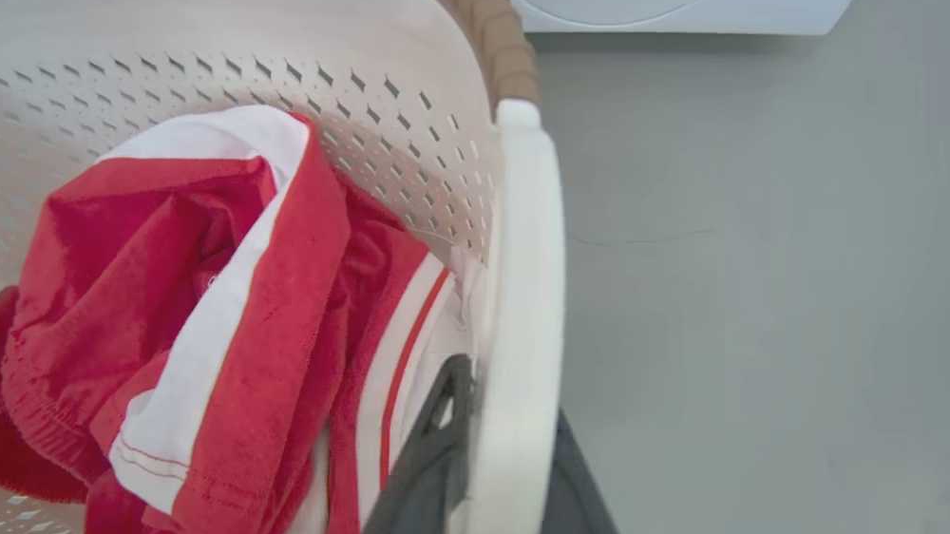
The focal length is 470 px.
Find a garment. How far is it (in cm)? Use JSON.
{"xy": [213, 319], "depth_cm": 14.3}
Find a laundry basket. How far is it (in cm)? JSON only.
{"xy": [57, 44], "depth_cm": 15.5}
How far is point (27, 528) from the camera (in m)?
0.19
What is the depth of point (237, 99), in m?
0.17
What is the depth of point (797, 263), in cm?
20.6
